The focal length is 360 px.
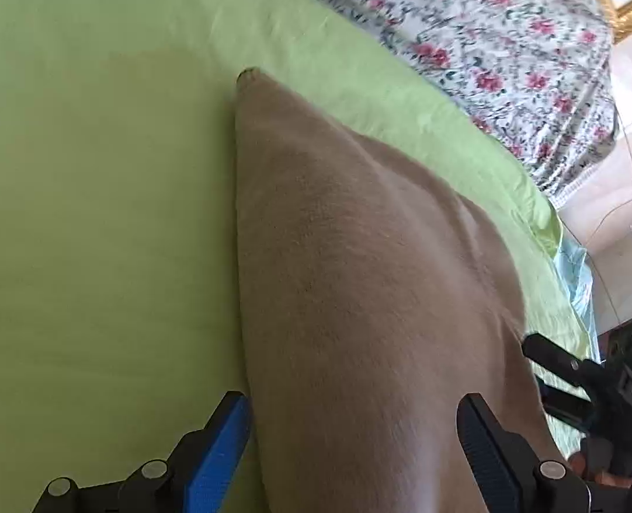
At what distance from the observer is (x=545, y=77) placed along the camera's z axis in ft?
1.560

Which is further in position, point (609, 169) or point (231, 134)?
point (609, 169)

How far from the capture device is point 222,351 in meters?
0.171

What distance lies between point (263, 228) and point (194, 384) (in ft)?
0.269

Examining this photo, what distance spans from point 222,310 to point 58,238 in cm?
9.4

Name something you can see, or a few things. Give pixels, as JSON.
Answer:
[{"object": "beige fleece garment", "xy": [361, 331]}, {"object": "green sheet", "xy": [40, 261]}]

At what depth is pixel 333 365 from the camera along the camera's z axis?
0.128m

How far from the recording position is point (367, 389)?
0.398 feet

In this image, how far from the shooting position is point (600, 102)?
0.546 m

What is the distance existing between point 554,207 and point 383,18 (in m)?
0.705

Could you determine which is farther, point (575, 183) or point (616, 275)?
point (616, 275)

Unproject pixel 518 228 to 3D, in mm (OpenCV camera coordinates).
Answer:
(383, -63, 610)

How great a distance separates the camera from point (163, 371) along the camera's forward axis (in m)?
0.147

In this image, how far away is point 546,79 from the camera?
1.572ft

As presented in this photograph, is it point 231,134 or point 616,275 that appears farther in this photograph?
point 616,275

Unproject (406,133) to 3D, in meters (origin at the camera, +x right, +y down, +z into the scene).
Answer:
(0.110, -0.158, 0.431)

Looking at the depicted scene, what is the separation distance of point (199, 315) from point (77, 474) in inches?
3.87

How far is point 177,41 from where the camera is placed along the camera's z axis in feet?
0.835
